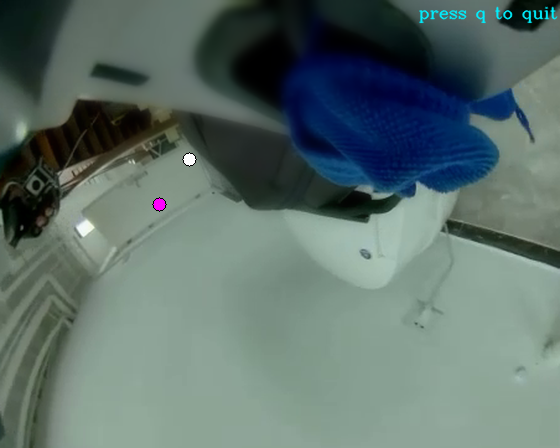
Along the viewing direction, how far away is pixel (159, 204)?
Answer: about 9.8 feet
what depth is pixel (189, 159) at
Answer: about 10.2 feet
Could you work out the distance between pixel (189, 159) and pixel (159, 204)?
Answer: about 2.9 feet
